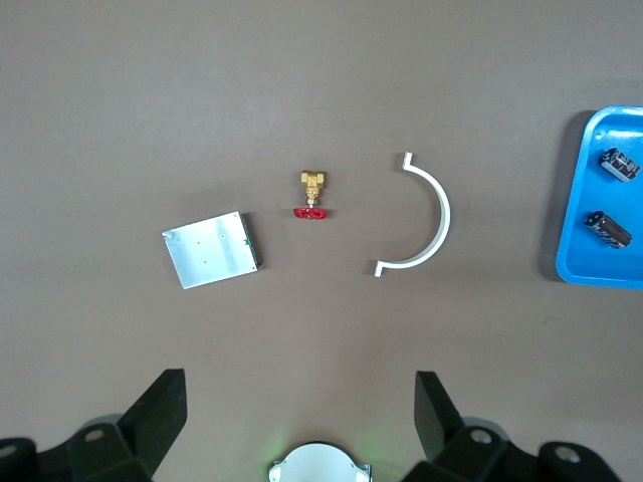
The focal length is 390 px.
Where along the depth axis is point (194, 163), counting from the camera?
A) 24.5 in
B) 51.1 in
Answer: A) 24.5 in
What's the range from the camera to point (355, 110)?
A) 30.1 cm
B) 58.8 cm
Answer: B) 58.8 cm
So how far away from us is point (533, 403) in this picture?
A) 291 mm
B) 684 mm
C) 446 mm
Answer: B) 684 mm
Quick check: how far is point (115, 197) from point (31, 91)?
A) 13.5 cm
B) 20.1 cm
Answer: B) 20.1 cm
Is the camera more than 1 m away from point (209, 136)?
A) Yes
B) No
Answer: B) No
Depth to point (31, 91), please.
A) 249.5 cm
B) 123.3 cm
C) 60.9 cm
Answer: C) 60.9 cm
